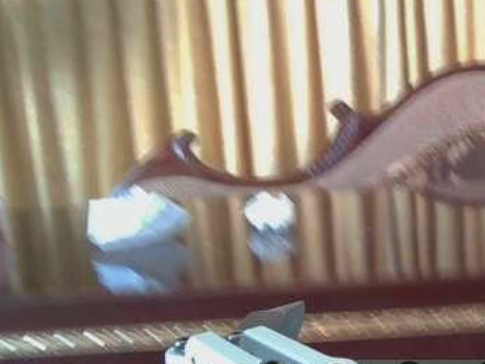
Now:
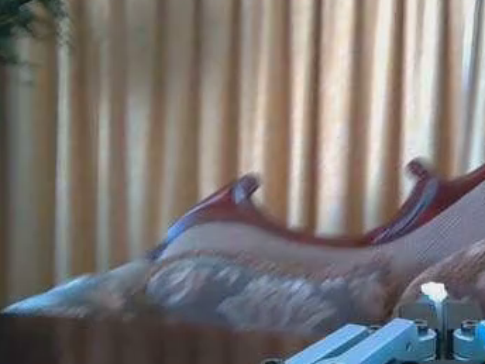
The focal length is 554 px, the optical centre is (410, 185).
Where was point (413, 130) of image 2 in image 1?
[332, 75]
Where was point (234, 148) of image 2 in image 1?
[165, 112]
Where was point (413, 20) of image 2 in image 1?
out of view
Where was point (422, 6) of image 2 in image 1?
out of view
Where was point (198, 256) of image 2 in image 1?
hidden
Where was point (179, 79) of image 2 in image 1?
[102, 53]
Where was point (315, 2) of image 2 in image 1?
out of view
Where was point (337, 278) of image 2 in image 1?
hidden
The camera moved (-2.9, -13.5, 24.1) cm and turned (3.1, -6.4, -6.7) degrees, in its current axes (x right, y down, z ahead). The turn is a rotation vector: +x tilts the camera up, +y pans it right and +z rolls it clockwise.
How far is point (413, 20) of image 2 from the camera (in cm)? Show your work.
In image 1: out of view, so can't triangulate
Depth ≈ 226.2 cm
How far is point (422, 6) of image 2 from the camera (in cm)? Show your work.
In image 1: out of view, so can't triangulate
Depth ≈ 224.9 cm
